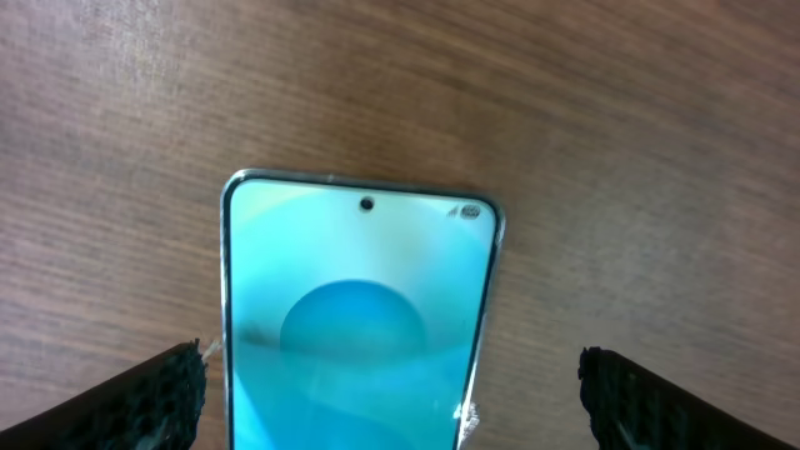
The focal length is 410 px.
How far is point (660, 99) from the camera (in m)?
0.109
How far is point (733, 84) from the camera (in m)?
0.110
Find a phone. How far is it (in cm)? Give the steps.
Position in the image: (359, 258)
Edges: (223, 310), (484, 310)
Size in the image = 484 - 223 = 261 px
Physical size ≈ 7.3 cm
Depth = focal length × physical size / size in the image = 410 × 7.3 / 261 = 11.5 cm
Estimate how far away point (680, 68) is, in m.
0.107
